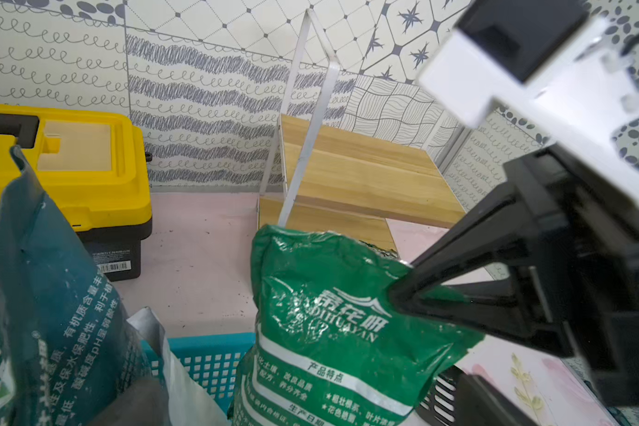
How far is the green bag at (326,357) from my fingertips?
My estimate: 9.3 cm.

